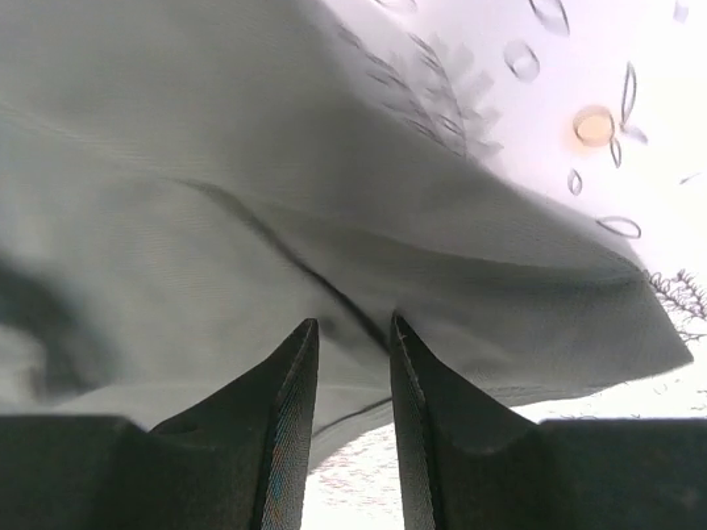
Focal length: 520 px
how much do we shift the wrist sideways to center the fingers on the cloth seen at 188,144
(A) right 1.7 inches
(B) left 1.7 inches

B

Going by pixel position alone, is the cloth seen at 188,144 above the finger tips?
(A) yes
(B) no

A

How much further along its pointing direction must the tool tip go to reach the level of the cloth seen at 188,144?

1.1 inches.

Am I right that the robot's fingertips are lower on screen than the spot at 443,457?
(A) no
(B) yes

A

